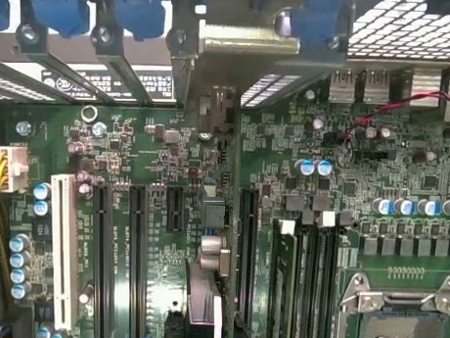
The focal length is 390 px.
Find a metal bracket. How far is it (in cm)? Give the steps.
Pixel: (250, 45)
Edge pixels: (199, 36), (297, 39)
Span in pixels = √((297 − 199)² + (39 − 36)²) = 98 px
Physical span ≈ 2.5 cm
Depth = focal length × physical span / span in pixels = 390 × 2.5 / 98 = 9.9 cm
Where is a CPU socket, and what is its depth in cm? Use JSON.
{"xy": [402, 337], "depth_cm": 22.7}
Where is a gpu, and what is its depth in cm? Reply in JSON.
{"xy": [204, 313], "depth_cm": 12.9}
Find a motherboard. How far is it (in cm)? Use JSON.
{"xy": [157, 165], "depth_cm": 21.5}
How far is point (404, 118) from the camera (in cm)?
21.2
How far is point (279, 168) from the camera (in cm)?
21.6
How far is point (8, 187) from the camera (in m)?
0.20
